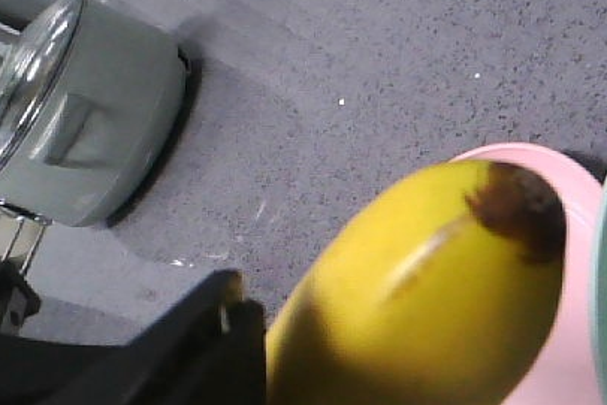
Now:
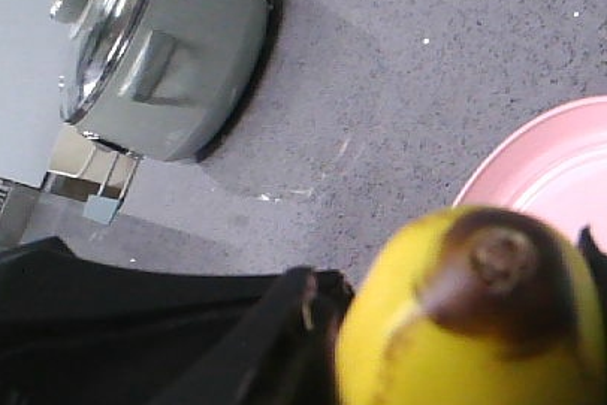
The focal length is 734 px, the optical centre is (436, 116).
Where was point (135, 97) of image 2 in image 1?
[46, 160]
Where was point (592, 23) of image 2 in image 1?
[491, 83]
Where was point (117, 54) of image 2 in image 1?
[30, 117]
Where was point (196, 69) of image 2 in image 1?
[111, 132]
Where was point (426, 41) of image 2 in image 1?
[342, 102]
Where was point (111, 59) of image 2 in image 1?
[23, 122]
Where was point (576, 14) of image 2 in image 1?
[477, 75]
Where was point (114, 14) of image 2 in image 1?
[26, 78]
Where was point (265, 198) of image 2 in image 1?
[178, 263]
